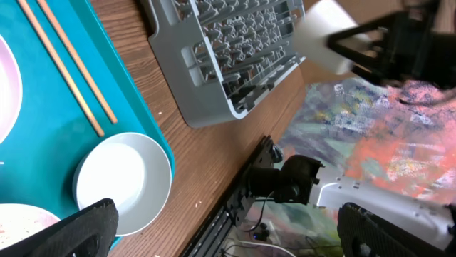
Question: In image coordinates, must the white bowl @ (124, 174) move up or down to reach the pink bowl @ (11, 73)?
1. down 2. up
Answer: 2

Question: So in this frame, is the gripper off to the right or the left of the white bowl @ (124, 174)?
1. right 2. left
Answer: 1

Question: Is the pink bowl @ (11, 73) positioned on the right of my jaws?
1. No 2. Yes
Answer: 1

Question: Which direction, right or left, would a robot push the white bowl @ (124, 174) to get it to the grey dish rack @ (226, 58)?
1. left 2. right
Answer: 2

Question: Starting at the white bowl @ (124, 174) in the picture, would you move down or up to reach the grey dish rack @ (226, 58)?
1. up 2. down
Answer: 1

